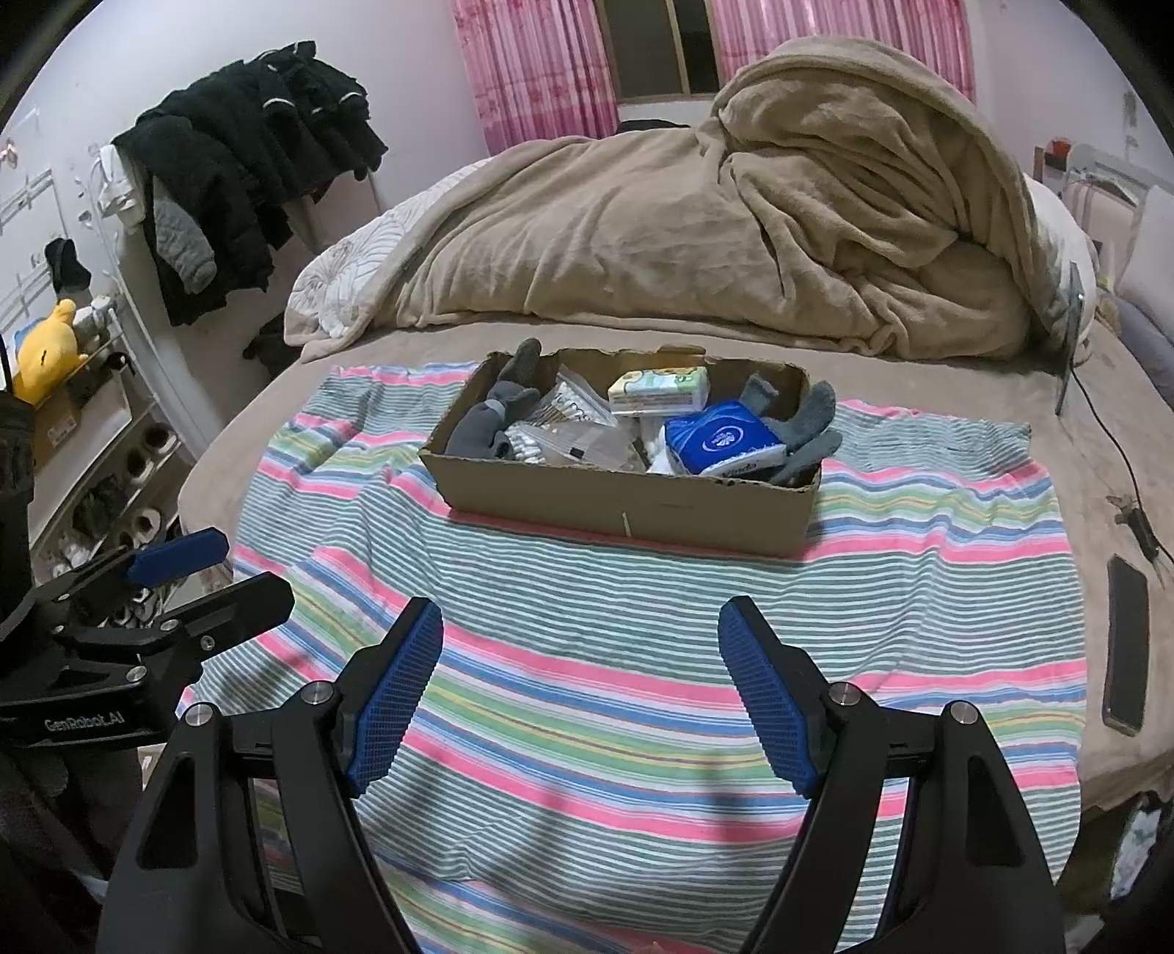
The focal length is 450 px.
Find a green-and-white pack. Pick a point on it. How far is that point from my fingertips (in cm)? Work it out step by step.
Where the fingertips would meet: at (582, 605), depth ≈ 12.9 cm
Green-and-white pack: at (661, 390), depth ≈ 29.1 cm
Forward = object depth − fingertip depth = 29.1 − 12.9 = 16.2 cm
Right of the fingertips ≈ 5.3 cm
Down from the fingertips ≈ -9.7 cm
Total distance = √(forward² + right² + down²) = √(16.2² + 5.3² + (-9.7)²) = 19.6 cm
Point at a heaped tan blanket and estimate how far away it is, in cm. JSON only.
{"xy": [734, 221], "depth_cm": 44.0}
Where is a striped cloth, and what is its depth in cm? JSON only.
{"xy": [918, 588], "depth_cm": 20.7}
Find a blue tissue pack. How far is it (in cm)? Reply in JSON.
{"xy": [723, 441], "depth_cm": 24.1}
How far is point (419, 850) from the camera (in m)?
0.177
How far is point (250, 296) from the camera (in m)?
1.374
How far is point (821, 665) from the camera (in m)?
0.206
